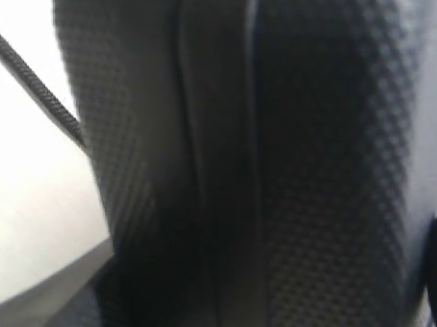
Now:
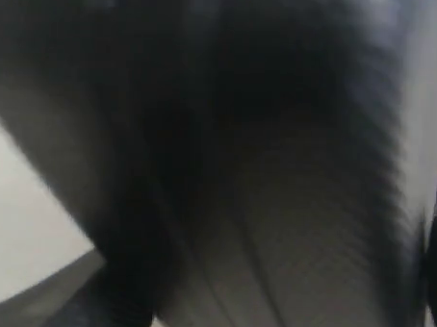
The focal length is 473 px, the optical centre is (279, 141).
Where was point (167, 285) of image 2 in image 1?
on the gripper
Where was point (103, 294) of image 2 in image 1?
on the gripper
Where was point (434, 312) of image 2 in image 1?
on the gripper
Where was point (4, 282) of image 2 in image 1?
out of view
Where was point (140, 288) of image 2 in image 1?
on the gripper
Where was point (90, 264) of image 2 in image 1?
on the gripper
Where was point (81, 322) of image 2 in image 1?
on the gripper
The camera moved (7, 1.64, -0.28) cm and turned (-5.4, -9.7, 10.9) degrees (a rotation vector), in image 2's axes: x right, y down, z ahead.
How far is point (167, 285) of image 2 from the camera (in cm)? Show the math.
In image 1: it moves with the camera, so can't triangulate
Depth by eye: about 9.5 cm
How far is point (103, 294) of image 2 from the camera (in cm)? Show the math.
In image 1: it moves with the camera, so can't triangulate
Depth by eye: about 8.7 cm
